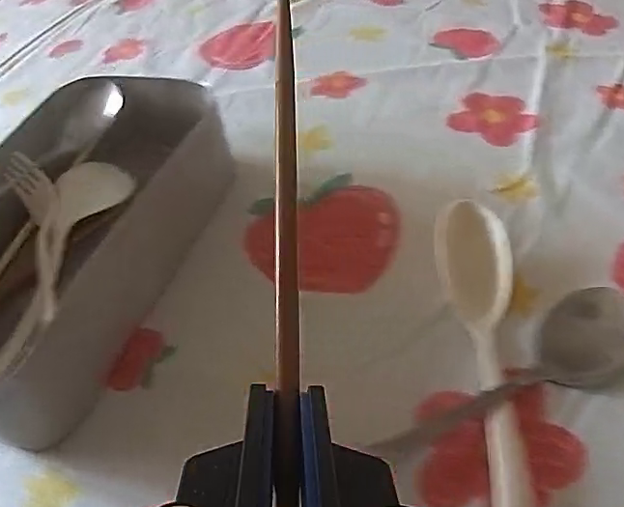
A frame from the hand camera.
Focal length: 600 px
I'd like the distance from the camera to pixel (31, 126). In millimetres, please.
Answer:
328 mm.
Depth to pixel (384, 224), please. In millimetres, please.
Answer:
303 mm.
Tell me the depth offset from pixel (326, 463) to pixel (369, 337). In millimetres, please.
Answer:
164 mm.
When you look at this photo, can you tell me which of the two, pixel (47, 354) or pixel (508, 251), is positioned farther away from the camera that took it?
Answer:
Pixel (508, 251).
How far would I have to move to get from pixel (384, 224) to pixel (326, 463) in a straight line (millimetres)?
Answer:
217 mm.
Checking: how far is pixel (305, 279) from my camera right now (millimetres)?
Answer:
286 mm.
